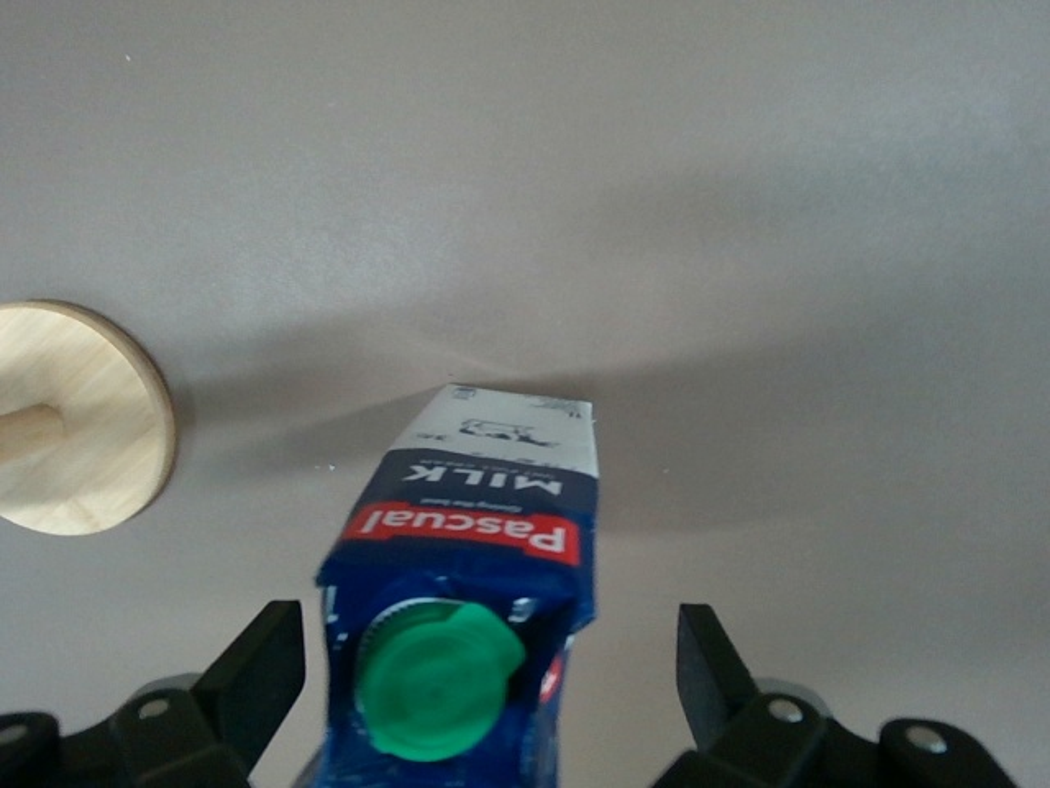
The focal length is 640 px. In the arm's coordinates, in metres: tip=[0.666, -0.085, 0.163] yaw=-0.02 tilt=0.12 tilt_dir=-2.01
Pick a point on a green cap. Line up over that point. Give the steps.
Green cap: pixel (437, 682)
Going straight down, the gripper lands at: (490, 641)
Offset right in the image ~ -0.007 m
Offset up in the image ~ 0.011 m (as if seen from straight overhead; perspective puts the point's pixel below the landing spot)
Image right, in the arm's axes = (cos(yaw), sin(yaw)) = (cos(-0.02), sin(-0.02)) = (1.000, -0.020)
Image up, in the arm's axes = (-sin(yaw), cos(yaw)) = (0.020, 1.000)
Move = offset right * image right + offset up * image up = -0.007 * (1.000, -0.020) + 0.011 * (0.020, 1.000) = (-0.007, 0.011) m
Goal = tip + move = (0.666, -0.085) + (-0.007, 0.011) = (0.659, -0.074) m
Distance to move = sqrt((-0.007)**2 + 0.011**2) = 0.013 m
Lined up before the move (within 0.02 m)? 0.013 < 0.02, so yes
